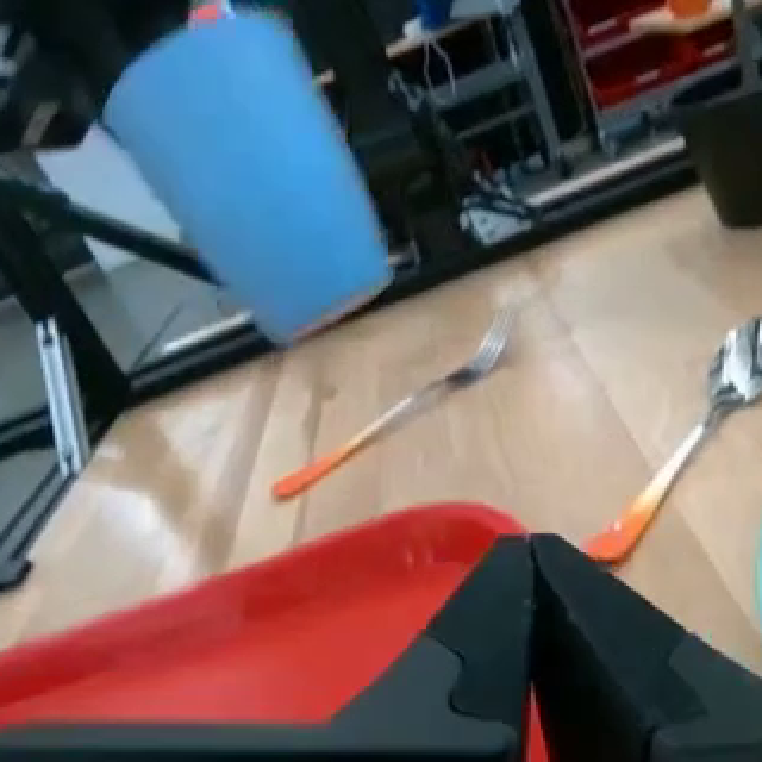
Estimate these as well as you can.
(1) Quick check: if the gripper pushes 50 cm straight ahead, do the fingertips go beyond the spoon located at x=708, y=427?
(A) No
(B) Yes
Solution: B
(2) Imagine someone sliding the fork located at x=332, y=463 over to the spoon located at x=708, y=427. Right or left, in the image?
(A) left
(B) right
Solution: B
